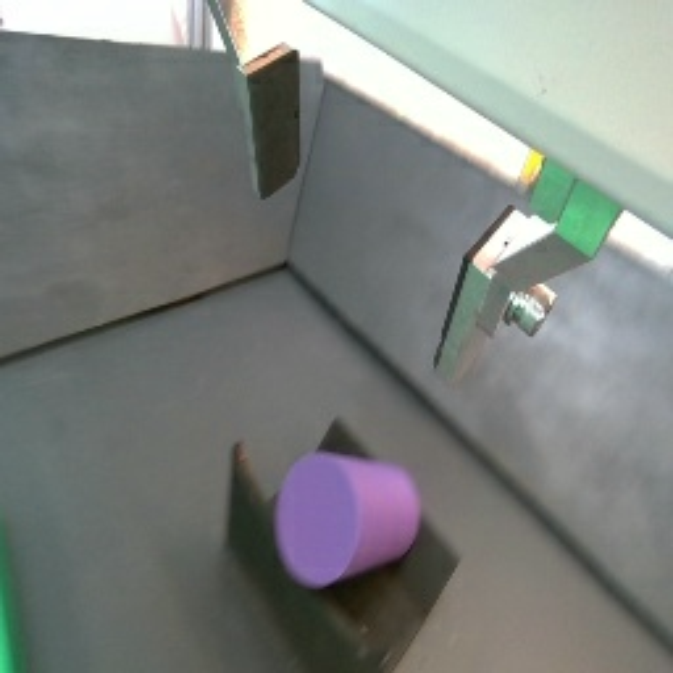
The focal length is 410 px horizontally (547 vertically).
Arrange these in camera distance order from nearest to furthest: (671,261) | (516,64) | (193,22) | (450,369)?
(516,64), (450,369), (671,261), (193,22)

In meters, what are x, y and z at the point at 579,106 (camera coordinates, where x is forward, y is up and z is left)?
(0.061, 0.026, -0.037)

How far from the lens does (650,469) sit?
337mm

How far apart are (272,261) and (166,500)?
0.272 metres

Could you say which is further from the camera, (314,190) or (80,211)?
(314,190)

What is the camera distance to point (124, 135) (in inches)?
16.03

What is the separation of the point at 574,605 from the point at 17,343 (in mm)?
476

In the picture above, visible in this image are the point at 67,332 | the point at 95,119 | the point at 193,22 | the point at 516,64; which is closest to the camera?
the point at 516,64

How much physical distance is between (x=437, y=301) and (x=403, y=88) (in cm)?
27.6

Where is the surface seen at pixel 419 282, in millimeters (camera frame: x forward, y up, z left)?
(453, 47, -100)

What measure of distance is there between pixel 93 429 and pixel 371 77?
1.682 feet

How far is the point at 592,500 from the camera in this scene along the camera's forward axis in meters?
0.345

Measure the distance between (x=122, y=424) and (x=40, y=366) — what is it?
0.088m

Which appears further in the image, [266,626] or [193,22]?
[193,22]

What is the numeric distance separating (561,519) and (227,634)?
0.921 ft

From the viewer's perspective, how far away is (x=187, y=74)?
0.455 metres

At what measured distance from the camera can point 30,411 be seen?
317 mm

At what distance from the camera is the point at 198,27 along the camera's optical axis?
86.5cm

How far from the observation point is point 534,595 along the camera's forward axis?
312 mm

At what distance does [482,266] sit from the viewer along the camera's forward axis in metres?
0.103

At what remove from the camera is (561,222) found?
0.087 metres

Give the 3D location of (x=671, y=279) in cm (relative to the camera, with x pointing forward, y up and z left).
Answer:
(37.2, 4.1, -31.3)

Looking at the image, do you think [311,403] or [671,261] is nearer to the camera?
[311,403]
